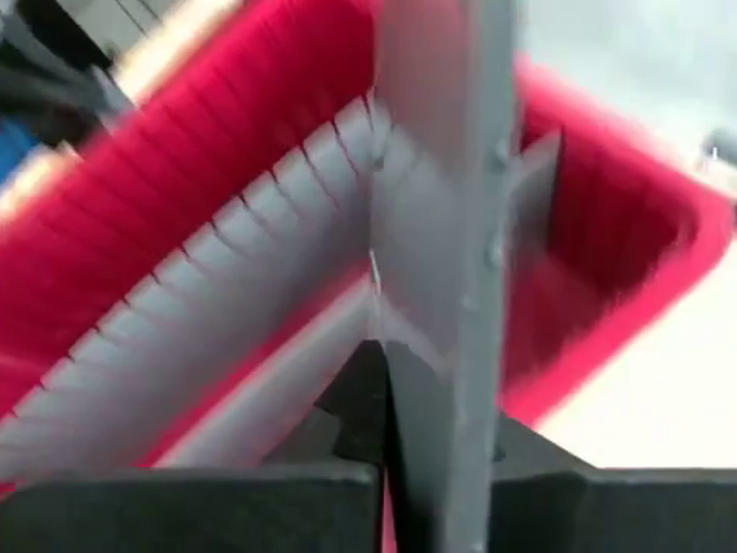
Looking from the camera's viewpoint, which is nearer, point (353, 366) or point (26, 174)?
point (353, 366)

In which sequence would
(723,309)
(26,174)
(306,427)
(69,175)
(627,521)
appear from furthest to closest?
(26,174) > (723,309) > (69,175) > (306,427) > (627,521)

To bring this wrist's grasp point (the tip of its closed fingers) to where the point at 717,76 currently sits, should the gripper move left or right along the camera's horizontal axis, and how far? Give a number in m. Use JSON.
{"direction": "right", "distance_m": 0.367}

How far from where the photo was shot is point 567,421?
0.46m

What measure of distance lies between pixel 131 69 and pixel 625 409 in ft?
2.76

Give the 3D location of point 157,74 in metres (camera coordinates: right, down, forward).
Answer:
(-0.335, -0.320, 0.766)

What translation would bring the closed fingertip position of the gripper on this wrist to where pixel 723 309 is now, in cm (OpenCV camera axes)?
(31.9, 1.2, 35.6)

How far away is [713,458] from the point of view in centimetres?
42.7

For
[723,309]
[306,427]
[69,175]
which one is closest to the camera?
[306,427]

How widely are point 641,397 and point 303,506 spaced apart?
0.50 meters

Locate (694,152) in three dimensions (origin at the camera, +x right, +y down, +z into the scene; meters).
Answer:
(0.332, -0.126, 0.517)

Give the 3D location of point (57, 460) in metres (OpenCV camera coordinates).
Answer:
(-0.201, 0.119, 0.308)

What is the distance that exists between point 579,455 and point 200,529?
0.48 m

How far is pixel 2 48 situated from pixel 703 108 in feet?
2.09

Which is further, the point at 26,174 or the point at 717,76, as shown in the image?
the point at 26,174

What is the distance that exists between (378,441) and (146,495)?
0.04 meters

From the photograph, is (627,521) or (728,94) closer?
(627,521)

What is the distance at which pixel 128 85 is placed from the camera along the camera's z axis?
77.7 centimetres

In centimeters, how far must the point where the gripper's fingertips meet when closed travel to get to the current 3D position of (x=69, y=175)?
31.1

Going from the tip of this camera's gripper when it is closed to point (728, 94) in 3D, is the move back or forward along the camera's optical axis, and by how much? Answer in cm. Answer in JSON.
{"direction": "forward", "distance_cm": 42.2}

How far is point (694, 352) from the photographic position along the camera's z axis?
45.8cm

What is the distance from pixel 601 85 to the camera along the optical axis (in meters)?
0.57

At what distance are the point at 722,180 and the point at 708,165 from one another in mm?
21

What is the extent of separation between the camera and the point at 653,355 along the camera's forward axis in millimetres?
465

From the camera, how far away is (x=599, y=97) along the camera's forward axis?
1.860ft

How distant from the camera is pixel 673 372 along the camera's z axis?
1.498 ft

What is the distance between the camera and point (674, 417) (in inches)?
17.46
